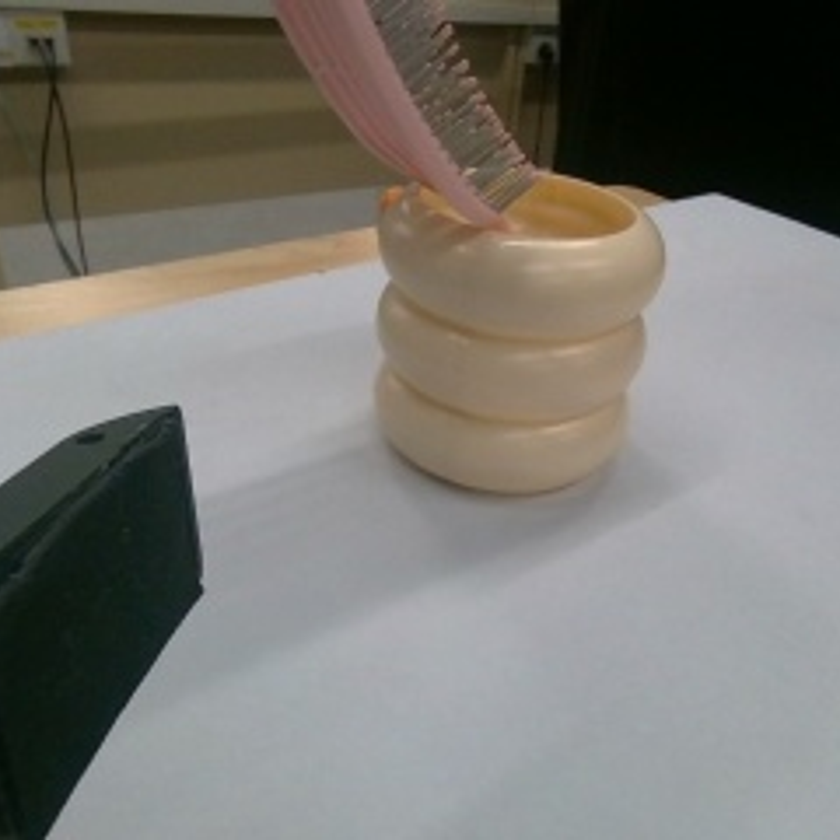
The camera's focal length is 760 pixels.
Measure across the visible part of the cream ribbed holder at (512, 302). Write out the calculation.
True span: about 9.5 cm
Opposite edges: (380, 331), (643, 336)
Span in the image = sqrt((643 - 380)^2 + (336 - 331)^2) = 263 px
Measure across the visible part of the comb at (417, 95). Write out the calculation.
True span: about 3.9 cm
Opposite edges: (357, 134), (466, 65)
Span in the image = sqrt((466 - 357)^2 + (134 - 65)^2) = 129 px
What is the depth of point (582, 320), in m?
0.247
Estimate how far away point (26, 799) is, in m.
0.061
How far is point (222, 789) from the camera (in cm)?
18.6
